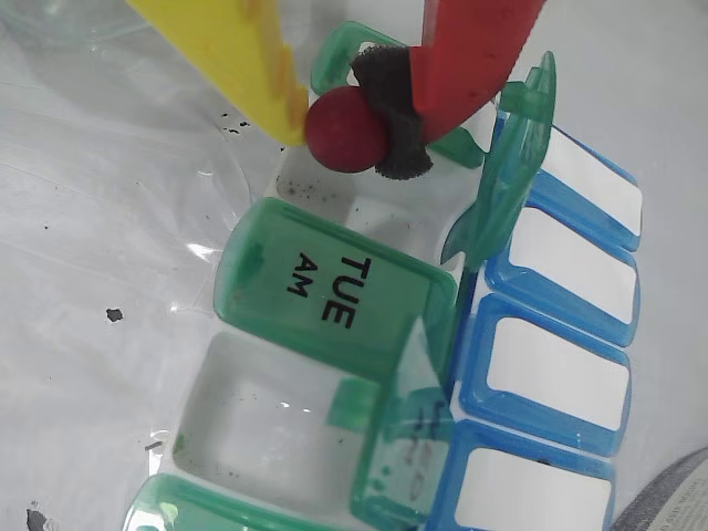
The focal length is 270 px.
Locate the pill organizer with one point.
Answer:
(321,288)

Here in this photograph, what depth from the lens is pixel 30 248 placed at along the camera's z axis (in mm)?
129

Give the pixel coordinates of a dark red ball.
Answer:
[345,129]
